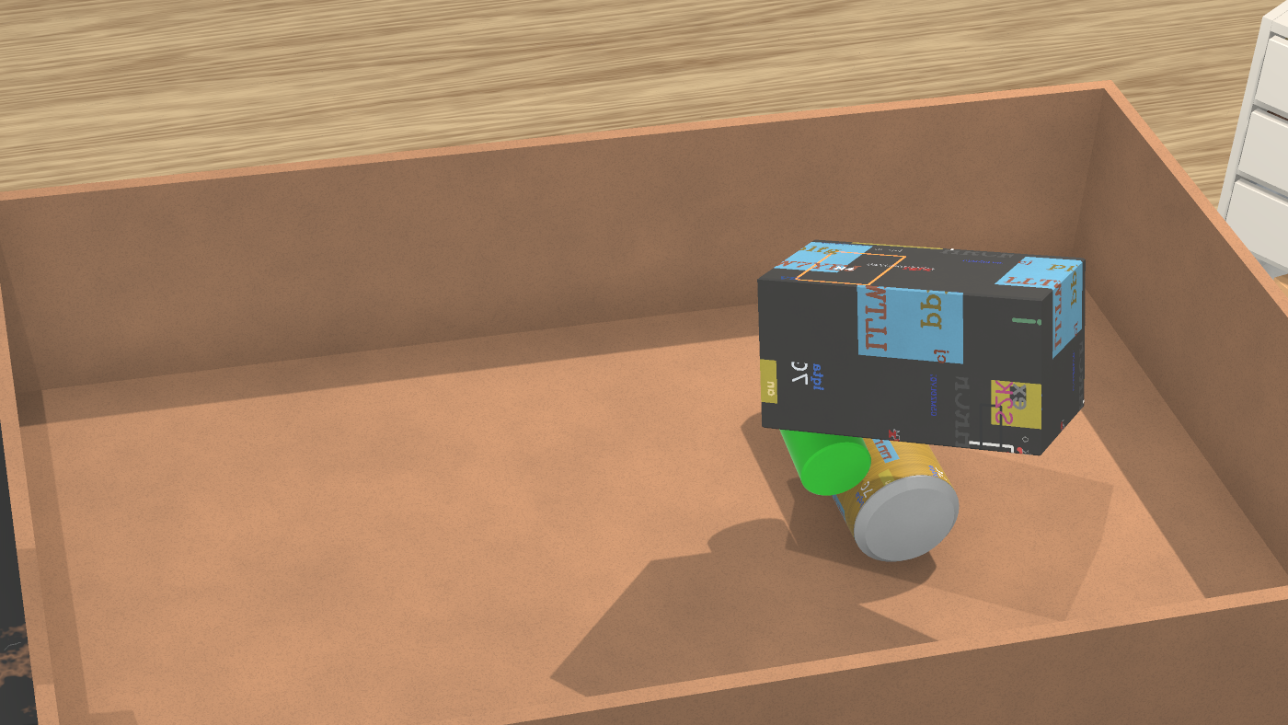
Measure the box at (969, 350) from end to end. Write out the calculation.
Actual span ≈ 14.6 cm
Edge pixels: (759, 336), (1084, 358)
Span in pixels = √((1084 - 759)² + (358 - 336)²) = 326 px
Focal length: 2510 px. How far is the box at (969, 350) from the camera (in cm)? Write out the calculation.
Depth = focal length × actual span / span in pixels = 2510 × 14.6 / 326 = 112.4 cm
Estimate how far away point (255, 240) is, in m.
1.26
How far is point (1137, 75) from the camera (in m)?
3.34
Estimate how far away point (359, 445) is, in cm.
125.7
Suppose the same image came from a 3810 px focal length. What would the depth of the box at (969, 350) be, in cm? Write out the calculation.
Depth = focal length × actual span / span in pixels = 3810 × 14.6 / 326 = 170.6 cm
